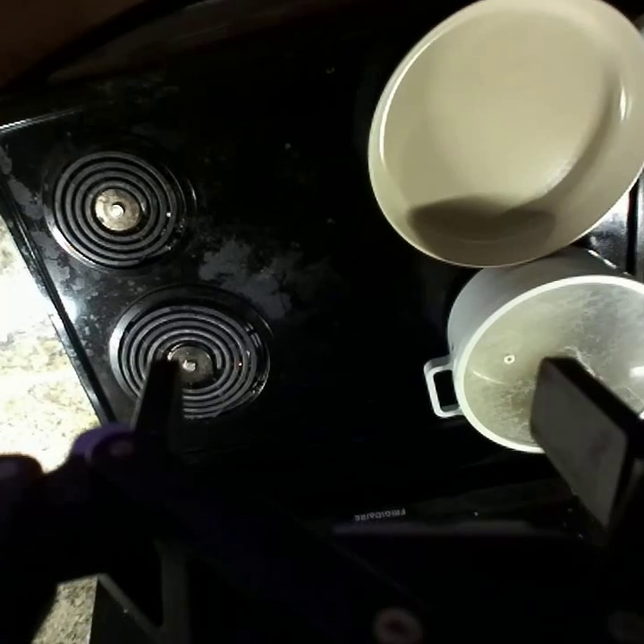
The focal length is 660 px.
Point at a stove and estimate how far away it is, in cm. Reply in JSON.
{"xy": [218, 258], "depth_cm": 83.7}
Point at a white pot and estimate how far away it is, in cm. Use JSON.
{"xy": [560, 305], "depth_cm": 73.9}
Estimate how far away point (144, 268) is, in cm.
84.7
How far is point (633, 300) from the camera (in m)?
0.715
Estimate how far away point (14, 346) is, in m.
0.978
